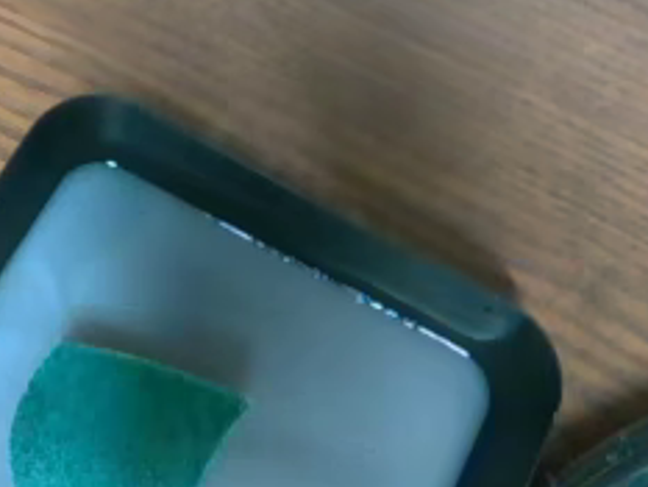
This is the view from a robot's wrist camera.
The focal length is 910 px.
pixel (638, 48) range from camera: 39 cm
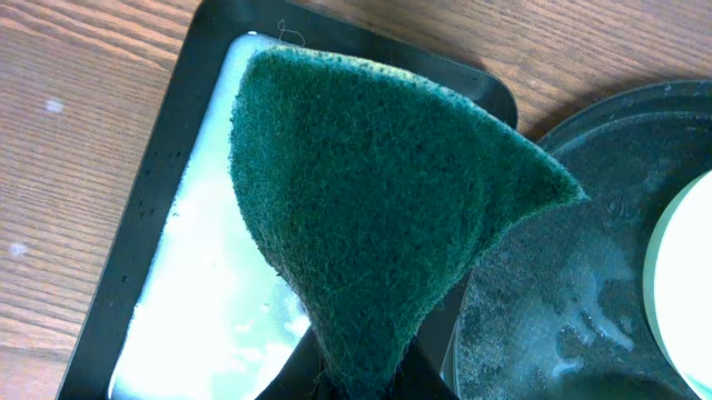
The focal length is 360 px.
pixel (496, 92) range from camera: 21 cm
